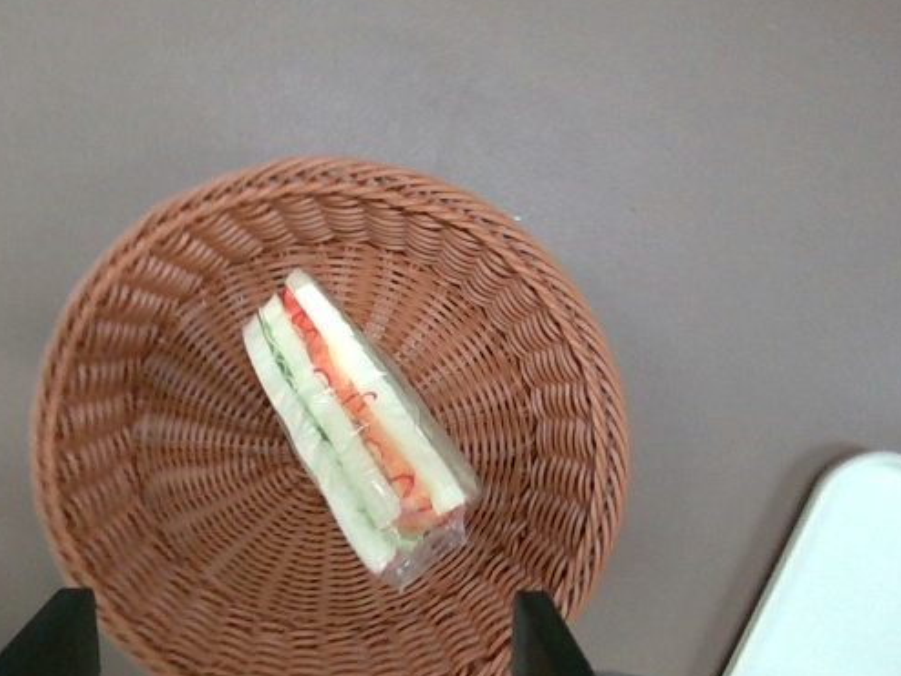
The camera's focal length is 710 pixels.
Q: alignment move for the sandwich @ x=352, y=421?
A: Translate 0.4 inches right and 0.4 inches up.
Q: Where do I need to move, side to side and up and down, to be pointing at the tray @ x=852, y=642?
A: Move 11.6 inches right and 5.5 inches down.
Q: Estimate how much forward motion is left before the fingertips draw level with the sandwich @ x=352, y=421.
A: That'd be 5.3 inches.
